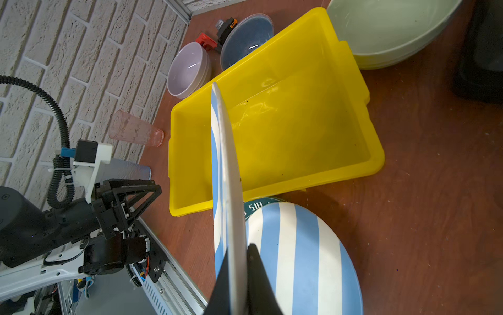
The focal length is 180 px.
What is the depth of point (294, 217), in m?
0.279
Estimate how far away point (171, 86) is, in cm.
54.5
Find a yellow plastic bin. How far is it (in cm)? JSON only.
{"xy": [296, 96], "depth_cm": 35.9}
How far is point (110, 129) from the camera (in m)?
0.529
